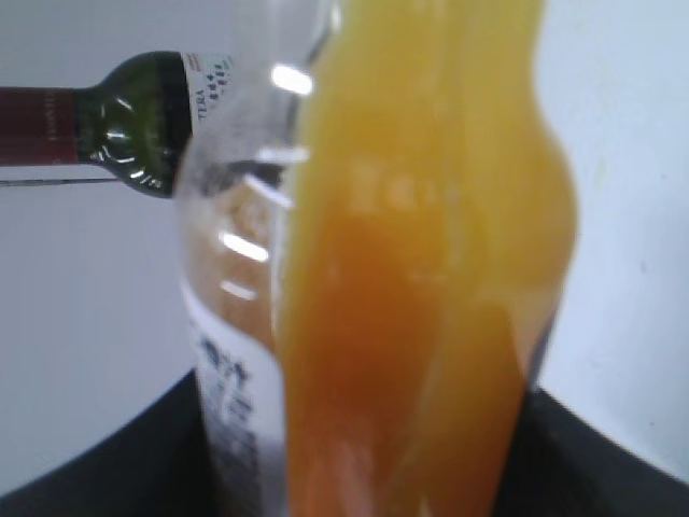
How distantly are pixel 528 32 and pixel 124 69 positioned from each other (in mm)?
147

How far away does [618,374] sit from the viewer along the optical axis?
0.539ft

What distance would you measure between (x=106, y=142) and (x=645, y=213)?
0.586 feet

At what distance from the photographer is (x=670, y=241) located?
0.149 metres

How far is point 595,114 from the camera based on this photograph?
6.75 inches

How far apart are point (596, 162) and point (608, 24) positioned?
0.043 metres

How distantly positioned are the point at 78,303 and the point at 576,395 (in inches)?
13.43

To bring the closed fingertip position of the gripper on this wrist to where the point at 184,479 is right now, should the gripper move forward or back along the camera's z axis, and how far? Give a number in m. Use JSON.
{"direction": "back", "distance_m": 0.040}

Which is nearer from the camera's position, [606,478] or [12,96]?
[606,478]

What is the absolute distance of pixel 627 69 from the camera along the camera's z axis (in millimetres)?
161

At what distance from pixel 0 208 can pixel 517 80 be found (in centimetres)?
33.0

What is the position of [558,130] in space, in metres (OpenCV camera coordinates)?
(0.074, -0.039, 0.186)

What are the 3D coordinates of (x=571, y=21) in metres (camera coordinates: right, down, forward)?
(0.075, -0.075, 0.180)

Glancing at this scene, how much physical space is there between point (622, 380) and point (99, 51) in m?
0.351

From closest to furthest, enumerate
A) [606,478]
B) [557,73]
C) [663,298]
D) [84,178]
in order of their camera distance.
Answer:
[606,478] < [663,298] < [557,73] < [84,178]

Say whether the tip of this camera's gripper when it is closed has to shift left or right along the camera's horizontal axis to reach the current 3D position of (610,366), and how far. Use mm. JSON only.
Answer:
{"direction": "right", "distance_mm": 80}

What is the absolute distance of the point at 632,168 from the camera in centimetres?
16.0

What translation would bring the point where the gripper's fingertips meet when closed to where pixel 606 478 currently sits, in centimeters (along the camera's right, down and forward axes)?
(3.1, -0.2, -5.1)

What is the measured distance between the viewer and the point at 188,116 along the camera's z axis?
7.57 inches

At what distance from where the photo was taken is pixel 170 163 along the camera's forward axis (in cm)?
19.7

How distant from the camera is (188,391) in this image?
9.5 cm

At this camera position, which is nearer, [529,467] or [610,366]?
[529,467]

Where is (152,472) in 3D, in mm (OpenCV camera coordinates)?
(-26, 31, 72)

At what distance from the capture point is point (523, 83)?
0.630 ft

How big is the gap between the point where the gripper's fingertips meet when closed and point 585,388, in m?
0.096

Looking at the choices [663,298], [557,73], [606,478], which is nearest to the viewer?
[606,478]
